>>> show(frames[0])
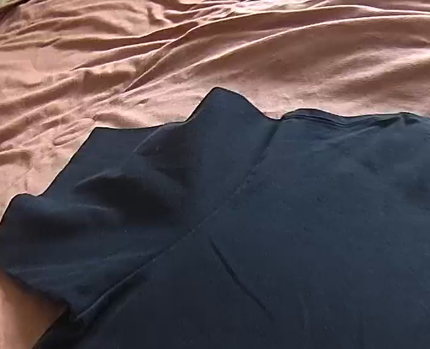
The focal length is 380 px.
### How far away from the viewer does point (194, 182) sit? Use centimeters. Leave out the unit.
30.4

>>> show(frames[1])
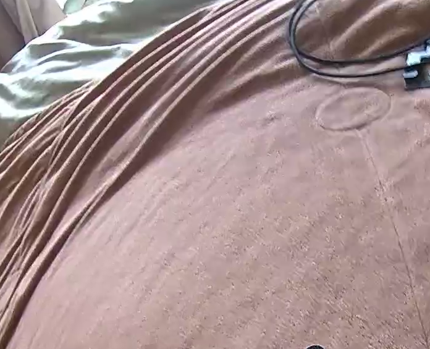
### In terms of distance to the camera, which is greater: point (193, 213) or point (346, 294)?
point (193, 213)

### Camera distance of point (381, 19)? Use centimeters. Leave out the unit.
34.0

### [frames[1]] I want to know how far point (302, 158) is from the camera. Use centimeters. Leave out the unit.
28.8

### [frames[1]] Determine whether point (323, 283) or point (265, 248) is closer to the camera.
point (323, 283)

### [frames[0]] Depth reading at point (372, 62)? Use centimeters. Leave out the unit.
38.2

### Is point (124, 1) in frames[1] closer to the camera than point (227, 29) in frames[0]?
No

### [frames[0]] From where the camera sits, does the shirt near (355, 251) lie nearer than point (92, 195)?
Yes

